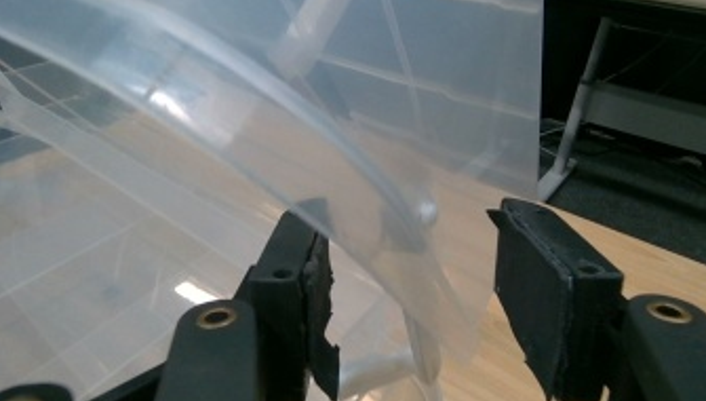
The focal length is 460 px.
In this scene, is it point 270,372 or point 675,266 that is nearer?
point 270,372

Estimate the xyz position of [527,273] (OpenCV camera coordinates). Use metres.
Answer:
(0.033, 0.014, 0.083)

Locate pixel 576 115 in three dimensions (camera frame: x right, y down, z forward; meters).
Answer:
(0.787, -0.301, 1.570)

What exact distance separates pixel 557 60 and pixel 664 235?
0.880 metres

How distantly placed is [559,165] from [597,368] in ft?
5.797

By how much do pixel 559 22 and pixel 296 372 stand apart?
2.111 metres

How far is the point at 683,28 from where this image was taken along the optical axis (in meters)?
0.874

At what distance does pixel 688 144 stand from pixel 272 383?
1767mm

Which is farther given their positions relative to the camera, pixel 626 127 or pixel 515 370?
pixel 626 127

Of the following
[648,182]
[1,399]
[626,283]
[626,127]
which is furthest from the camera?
[648,182]

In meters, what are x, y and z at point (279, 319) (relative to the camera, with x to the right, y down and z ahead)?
(-0.012, 0.019, 0.074)

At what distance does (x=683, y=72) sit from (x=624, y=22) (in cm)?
89.7

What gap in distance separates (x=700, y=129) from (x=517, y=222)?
1.700 metres

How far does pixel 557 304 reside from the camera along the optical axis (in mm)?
72

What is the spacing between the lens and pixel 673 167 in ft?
5.793

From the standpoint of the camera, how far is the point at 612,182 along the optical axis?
168.6cm

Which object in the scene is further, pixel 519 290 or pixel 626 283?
pixel 626 283

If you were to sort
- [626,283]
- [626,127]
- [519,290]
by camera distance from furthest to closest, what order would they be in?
[626,127] → [626,283] → [519,290]

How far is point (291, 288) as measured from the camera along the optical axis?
7.2cm

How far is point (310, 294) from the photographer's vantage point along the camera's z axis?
7.6 cm

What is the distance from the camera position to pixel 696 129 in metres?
1.395

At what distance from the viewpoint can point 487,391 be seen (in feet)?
1.002

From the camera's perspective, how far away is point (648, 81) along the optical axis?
1637mm
